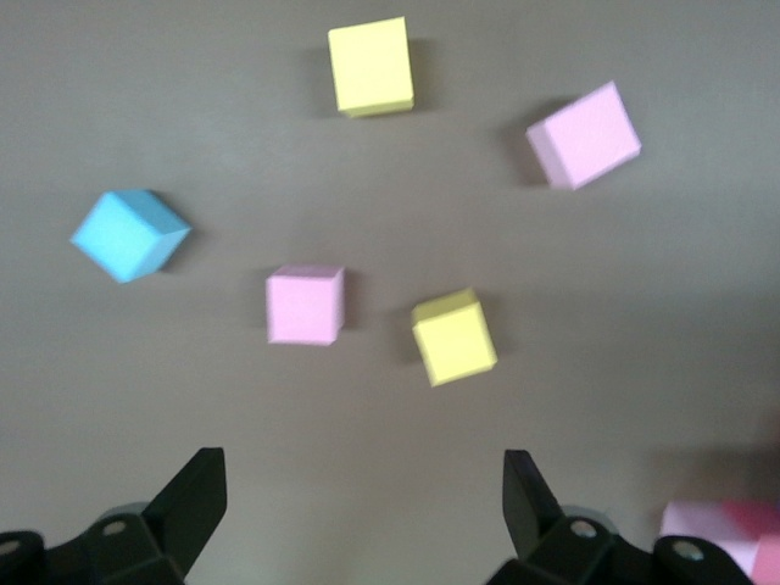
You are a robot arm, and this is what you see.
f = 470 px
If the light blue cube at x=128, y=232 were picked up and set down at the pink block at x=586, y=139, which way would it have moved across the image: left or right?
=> right
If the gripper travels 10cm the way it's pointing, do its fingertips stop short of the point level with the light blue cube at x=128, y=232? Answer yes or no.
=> Yes.
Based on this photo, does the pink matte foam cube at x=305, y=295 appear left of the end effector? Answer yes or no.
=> Yes.
